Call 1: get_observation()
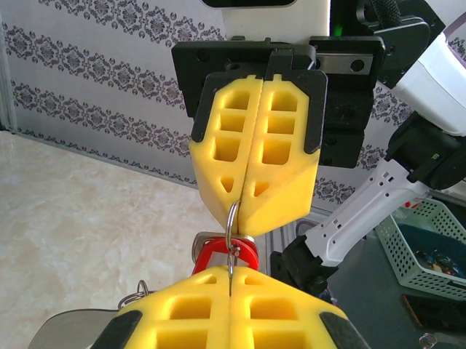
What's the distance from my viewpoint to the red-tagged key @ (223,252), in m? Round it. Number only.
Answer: 0.11
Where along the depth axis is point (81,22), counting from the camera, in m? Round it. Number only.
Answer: 0.61
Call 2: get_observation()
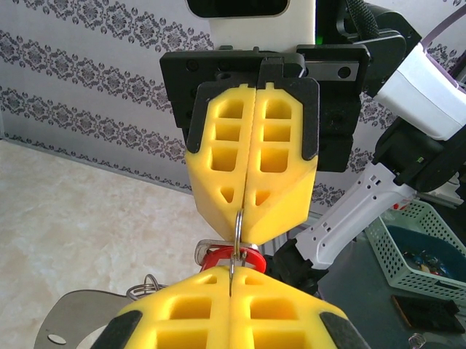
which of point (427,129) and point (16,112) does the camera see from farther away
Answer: point (16,112)
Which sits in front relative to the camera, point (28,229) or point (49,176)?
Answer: point (28,229)
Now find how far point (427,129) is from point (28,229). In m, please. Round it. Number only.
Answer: 0.67
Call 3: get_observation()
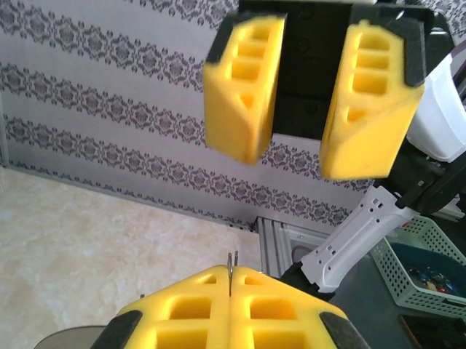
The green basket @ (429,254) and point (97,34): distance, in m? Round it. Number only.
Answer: 1.04
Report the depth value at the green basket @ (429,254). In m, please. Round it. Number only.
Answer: 0.82
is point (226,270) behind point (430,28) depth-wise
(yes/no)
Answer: no
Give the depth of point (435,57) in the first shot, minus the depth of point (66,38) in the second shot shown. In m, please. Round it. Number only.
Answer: -0.37
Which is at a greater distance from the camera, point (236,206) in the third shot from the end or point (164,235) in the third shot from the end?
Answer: point (164,235) in the third shot from the end
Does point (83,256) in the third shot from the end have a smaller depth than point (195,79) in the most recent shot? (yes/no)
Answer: yes
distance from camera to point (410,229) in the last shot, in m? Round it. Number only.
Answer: 0.97
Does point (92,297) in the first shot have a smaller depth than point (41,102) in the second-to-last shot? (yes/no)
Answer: yes
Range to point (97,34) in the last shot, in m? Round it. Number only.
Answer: 0.60
